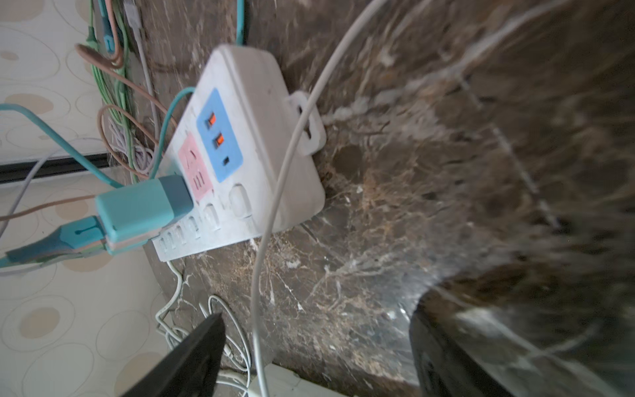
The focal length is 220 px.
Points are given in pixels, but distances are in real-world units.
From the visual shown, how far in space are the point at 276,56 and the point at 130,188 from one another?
4.46 inches

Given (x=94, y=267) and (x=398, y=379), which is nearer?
(x=398, y=379)

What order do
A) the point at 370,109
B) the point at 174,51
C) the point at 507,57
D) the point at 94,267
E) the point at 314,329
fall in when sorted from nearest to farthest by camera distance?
1. the point at 507,57
2. the point at 370,109
3. the point at 314,329
4. the point at 174,51
5. the point at 94,267

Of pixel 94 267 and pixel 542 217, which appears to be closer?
pixel 542 217

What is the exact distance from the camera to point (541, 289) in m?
0.067

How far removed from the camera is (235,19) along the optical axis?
4.86 inches

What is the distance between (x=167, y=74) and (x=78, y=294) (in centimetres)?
64.7

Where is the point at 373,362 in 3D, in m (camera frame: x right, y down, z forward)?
(0.031, 0.087, 0.123)

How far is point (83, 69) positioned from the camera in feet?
1.343

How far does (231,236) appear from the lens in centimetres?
13.0

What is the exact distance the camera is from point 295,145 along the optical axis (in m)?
0.101

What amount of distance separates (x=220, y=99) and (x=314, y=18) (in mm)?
51

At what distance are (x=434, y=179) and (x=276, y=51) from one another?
92 mm

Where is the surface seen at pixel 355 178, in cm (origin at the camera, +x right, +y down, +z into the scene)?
(1.7, -0.7, 9.9)

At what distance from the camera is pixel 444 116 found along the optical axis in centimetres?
7.1

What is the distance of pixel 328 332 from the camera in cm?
14.4

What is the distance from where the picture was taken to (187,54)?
0.169 meters
